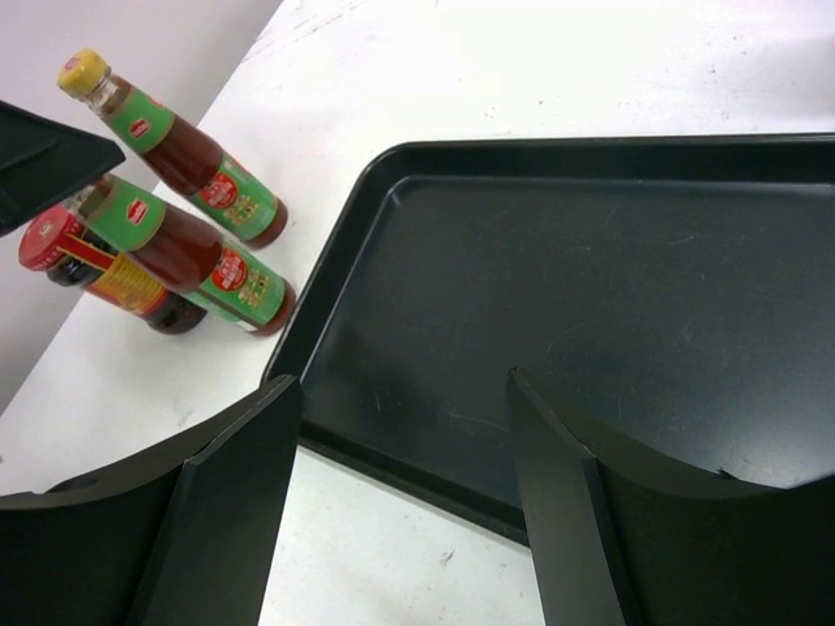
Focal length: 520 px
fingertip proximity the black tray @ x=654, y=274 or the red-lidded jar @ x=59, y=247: The black tray.
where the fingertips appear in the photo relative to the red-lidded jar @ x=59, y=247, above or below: Below.
